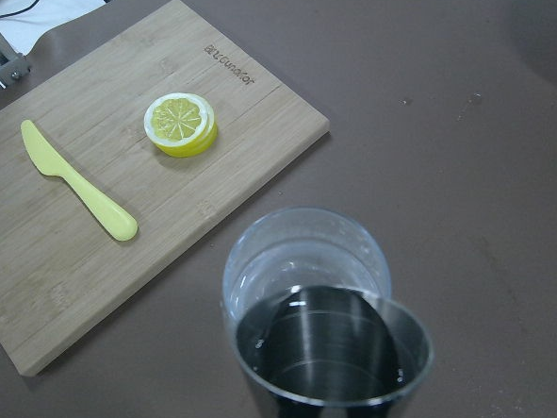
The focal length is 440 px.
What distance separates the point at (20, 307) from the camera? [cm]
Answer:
Close to 35.0 cm.
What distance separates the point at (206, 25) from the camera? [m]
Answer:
I'd estimate 0.474 m.
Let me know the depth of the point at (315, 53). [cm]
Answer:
Close to 47.1 cm.
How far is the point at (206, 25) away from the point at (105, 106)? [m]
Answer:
It comes to 0.139 m.
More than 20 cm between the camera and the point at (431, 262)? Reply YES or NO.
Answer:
YES
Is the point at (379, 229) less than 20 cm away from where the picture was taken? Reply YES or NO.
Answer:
NO
